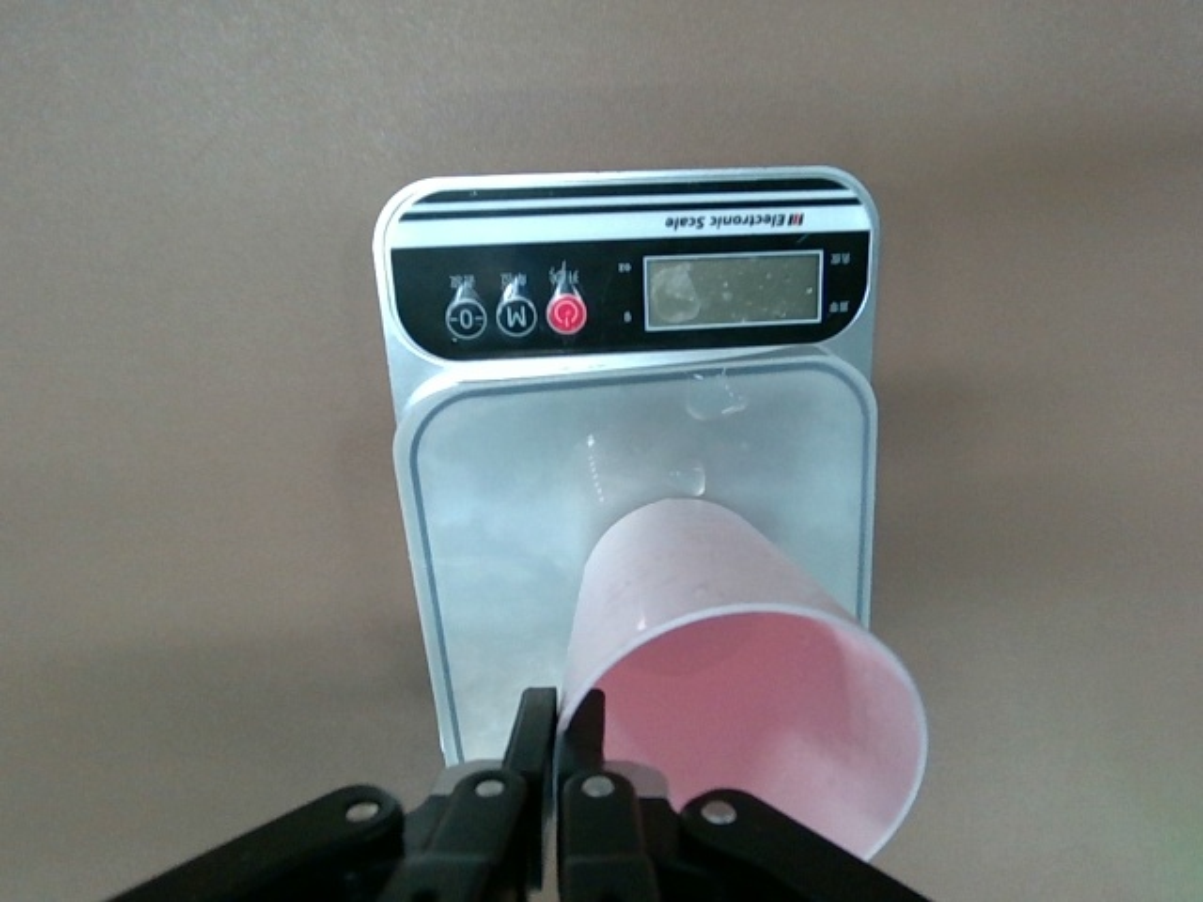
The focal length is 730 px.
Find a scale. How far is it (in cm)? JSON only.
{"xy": [611, 342], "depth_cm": 22.0}
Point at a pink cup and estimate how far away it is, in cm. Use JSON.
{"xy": [741, 681], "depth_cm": 21.8}
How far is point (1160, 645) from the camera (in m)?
0.298
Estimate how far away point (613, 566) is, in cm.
19.0
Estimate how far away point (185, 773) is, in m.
0.265
